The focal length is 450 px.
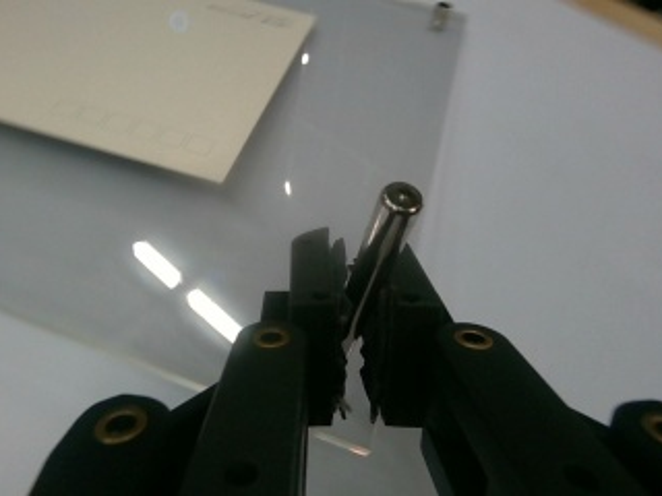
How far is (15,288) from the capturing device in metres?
0.135

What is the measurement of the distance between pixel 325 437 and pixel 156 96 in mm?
155

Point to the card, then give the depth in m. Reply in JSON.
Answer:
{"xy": [89, 71], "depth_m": 0.192}

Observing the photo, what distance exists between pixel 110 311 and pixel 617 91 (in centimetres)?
27.5

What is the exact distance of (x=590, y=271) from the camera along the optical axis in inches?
7.23

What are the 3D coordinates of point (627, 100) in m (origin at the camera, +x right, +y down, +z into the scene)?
(0.159, -0.080, 0.252)

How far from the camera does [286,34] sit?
0.765 ft

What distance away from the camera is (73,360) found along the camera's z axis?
12.8 centimetres

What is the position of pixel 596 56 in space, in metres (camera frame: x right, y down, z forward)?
(0.155, -0.112, 0.273)

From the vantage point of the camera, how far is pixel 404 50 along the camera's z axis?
0.243 m

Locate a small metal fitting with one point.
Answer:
(441, 13)

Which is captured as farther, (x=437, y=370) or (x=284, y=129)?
(x=284, y=129)

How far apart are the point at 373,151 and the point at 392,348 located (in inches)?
5.17

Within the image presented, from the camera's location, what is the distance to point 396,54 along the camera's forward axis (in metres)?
0.240

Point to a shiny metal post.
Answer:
(392, 218)

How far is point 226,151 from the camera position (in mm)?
180

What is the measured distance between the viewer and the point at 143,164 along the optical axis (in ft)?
0.557

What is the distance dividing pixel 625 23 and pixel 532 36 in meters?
0.124

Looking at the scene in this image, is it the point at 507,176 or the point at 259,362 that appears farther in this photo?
the point at 507,176

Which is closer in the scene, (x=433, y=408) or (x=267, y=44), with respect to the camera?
(x=433, y=408)
